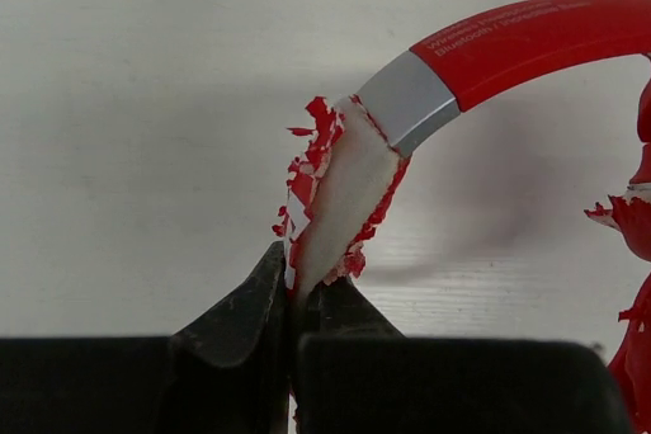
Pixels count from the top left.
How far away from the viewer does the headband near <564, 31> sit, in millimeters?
Depth: 94 mm.
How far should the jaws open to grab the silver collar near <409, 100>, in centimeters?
Just about 1.4 cm.
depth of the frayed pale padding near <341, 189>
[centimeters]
9.6 cm.
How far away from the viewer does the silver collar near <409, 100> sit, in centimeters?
It's roughly 9.3 cm from the lens.
